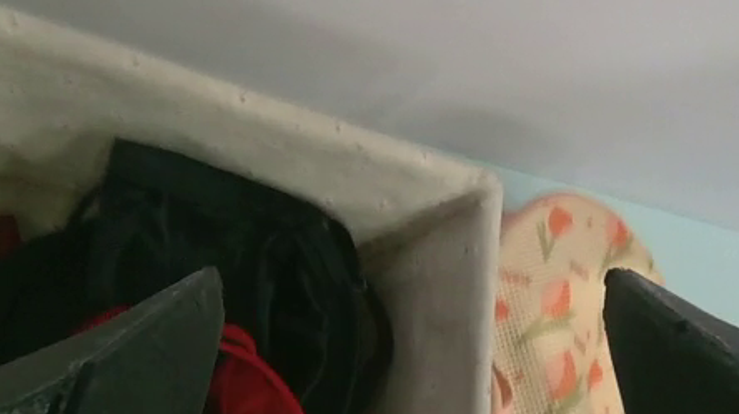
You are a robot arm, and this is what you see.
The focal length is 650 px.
sideways alignment to the laundry bag near 7,105	left 19.0 centimeters
the laundry bag near 7,105 forward offset from the jaw tips along the gripper's axis	15.0 centimeters
